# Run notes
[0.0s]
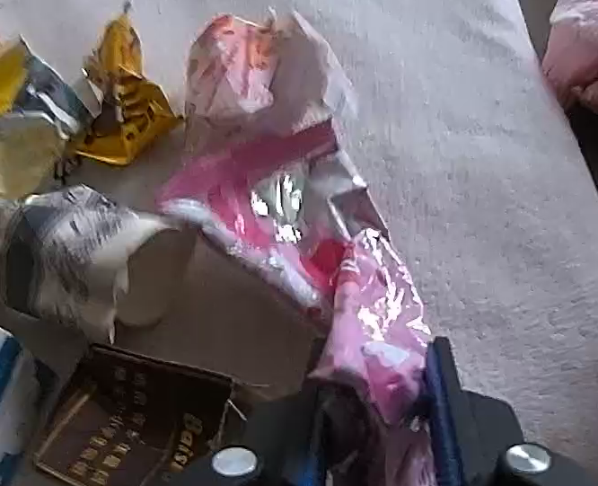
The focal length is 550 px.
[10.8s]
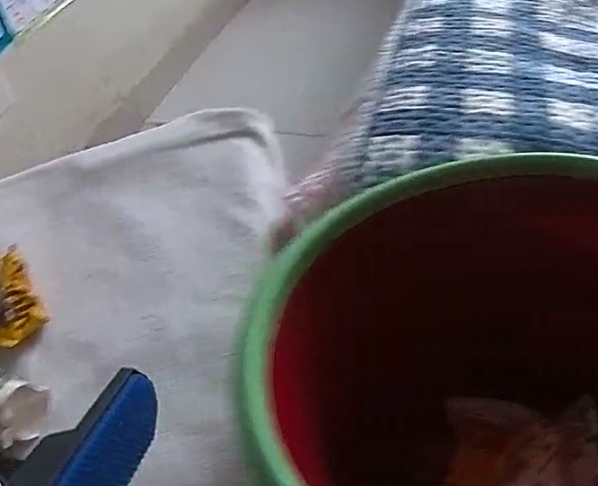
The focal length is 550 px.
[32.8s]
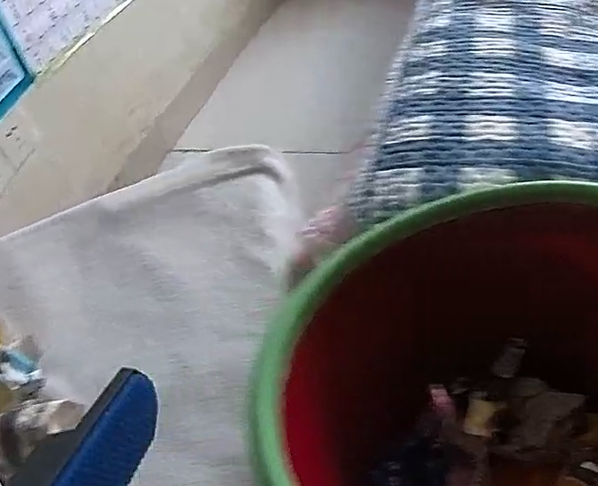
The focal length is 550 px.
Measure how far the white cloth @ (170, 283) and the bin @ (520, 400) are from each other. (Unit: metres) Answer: 0.274
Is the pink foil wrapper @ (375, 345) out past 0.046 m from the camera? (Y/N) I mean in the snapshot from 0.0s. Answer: Y
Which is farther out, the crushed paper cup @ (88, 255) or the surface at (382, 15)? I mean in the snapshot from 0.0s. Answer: surface at (382, 15)
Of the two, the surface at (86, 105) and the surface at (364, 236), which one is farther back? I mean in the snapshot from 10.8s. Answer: surface at (86, 105)
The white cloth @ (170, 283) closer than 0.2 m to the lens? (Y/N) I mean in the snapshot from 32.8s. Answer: N
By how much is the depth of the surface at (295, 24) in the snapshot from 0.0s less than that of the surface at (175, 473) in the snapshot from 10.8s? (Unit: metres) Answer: 0.068
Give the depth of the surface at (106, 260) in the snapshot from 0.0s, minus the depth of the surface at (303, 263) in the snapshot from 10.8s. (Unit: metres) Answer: -0.114
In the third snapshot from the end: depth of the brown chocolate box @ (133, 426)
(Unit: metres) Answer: 0.162
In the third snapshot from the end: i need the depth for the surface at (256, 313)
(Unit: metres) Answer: 0.193
